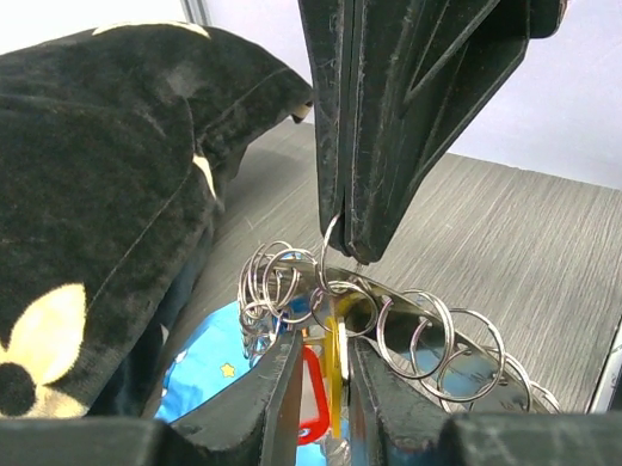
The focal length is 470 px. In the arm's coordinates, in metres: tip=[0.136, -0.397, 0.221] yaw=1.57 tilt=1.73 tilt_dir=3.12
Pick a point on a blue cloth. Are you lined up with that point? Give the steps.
Blue cloth: pixel (211, 361)
Spot straight below the gripper: (324, 349)
Error right in the image ≈ -0.108 m
Error up in the image ≈ 0.135 m, ignoring height (the point only appears below the landing spot because of the viewpoint)
Image right, in the arm's axes = (cos(yaw), sin(yaw)) = (cos(1.57), sin(1.57)) = (0.001, 1.000)
Image up, in the arm's axes = (-sin(yaw), cos(yaw)) = (-1.000, 0.001)
Move = error right × image right + error up × image up = -0.108 × (0.001, 1.000) + 0.135 × (-1.000, 0.001) = (-0.135, -0.108) m
Goal = tip + move = (0.136, -0.397) + (-0.135, -0.108) = (0.001, -0.505) m
Length of the move = √((-0.135)² + (-0.108)²) = 0.173 m
Lined up (within 0.02 m)? 0.173 ≥ 0.02, so no
